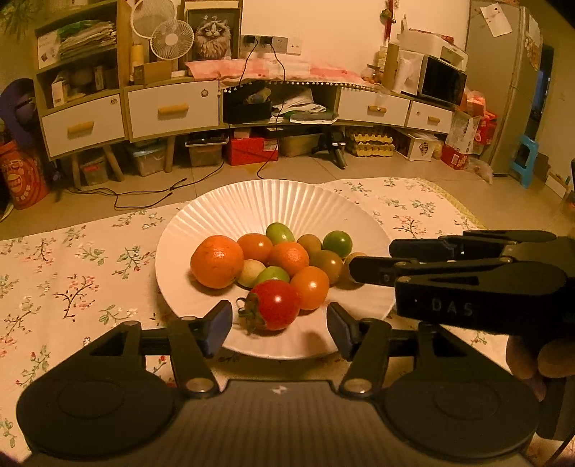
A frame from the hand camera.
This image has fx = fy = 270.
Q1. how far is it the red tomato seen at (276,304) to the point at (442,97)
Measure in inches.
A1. 67 inches

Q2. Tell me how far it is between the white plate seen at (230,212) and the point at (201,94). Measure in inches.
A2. 34 inches

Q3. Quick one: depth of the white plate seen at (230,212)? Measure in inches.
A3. 11 inches

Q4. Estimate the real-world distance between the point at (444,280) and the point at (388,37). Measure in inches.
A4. 68 inches

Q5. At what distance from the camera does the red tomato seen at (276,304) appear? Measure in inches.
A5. 6 inches

